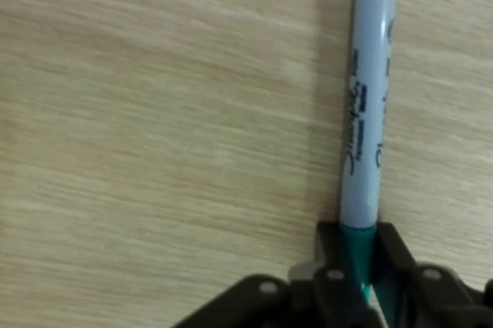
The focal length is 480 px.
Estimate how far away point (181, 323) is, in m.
0.11
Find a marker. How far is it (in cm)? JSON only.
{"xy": [372, 28], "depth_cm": 13.5}
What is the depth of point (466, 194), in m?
0.16
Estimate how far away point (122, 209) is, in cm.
15.5
